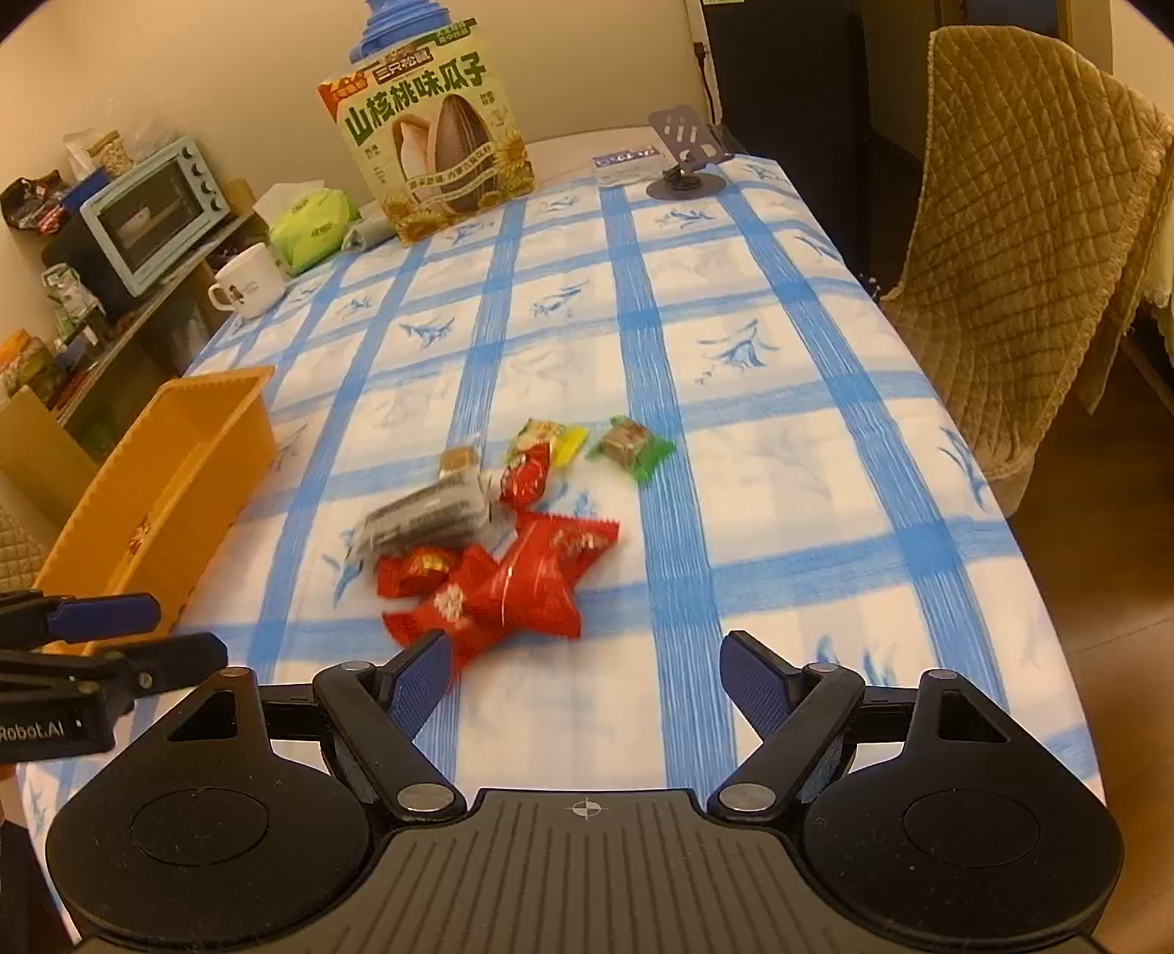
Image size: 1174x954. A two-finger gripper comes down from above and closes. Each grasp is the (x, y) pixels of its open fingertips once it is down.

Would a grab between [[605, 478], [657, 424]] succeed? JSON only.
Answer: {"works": true}

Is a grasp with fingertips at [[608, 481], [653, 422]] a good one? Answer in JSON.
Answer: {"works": true}

